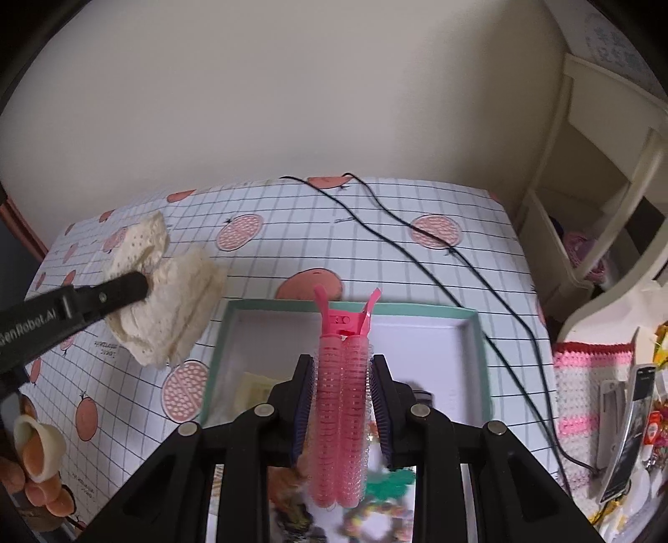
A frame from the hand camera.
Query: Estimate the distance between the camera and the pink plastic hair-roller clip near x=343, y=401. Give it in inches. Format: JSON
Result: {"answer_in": 4.1}
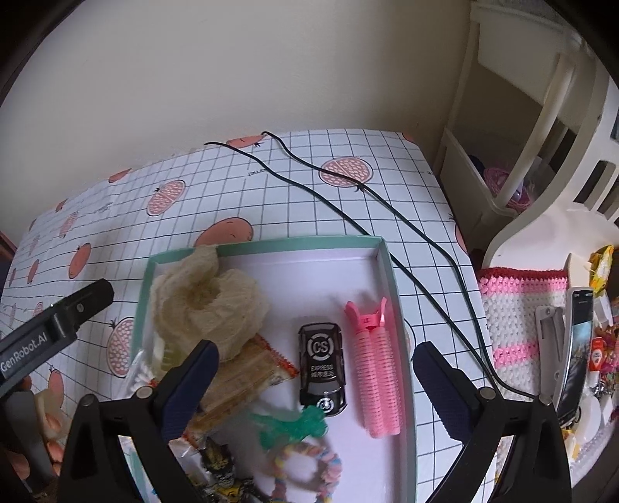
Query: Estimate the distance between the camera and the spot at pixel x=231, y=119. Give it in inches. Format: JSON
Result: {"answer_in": 13.2}
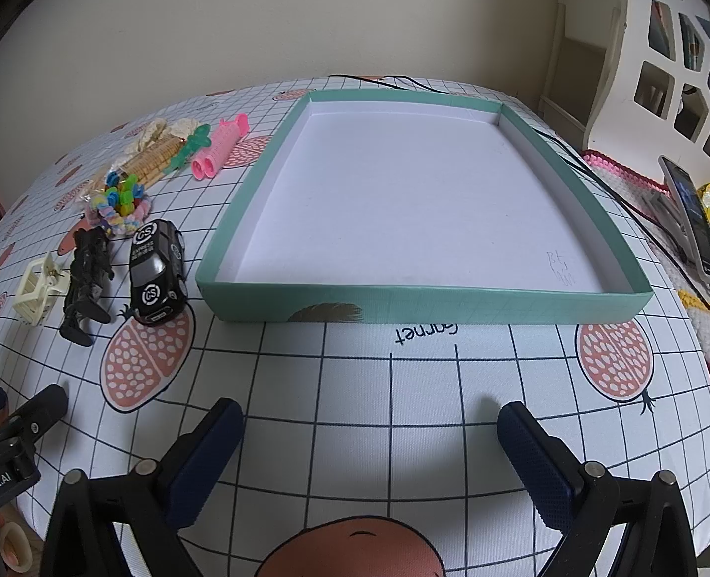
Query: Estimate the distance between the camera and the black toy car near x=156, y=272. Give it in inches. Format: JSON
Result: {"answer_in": 5.3}
